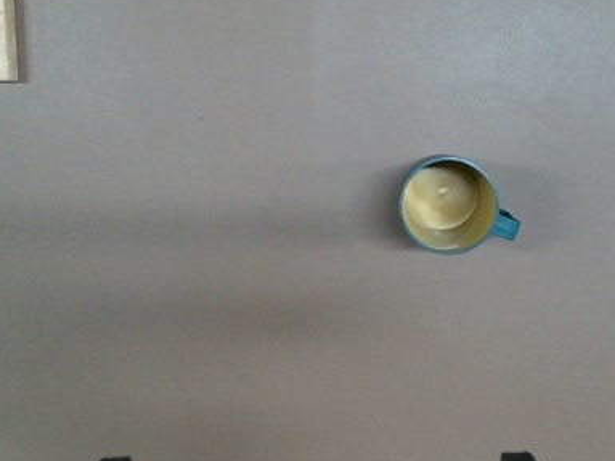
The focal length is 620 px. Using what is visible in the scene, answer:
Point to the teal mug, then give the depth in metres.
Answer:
[452, 203], 0.602 metres

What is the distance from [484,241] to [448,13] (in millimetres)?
220

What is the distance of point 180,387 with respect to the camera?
68.2 cm

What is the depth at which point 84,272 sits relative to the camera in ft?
2.211

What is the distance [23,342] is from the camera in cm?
69.9

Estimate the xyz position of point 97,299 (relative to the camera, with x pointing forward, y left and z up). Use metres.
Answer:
(0.678, 0.221, -0.073)

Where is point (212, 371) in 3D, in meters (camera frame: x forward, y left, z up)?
(0.673, 0.100, -0.151)

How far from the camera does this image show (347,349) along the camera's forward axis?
0.646m

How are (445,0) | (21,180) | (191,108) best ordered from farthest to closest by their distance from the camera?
(21,180) > (191,108) > (445,0)

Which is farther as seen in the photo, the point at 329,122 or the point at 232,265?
the point at 232,265

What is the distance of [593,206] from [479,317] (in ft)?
0.513

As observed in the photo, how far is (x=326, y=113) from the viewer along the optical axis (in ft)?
1.988

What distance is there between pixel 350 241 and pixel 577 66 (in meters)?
0.273

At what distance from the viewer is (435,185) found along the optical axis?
602 mm

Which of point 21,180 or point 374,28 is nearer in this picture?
point 374,28

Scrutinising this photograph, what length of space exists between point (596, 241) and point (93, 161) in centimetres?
51.0

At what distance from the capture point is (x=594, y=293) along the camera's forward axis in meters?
0.597

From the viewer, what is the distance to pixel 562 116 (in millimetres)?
572
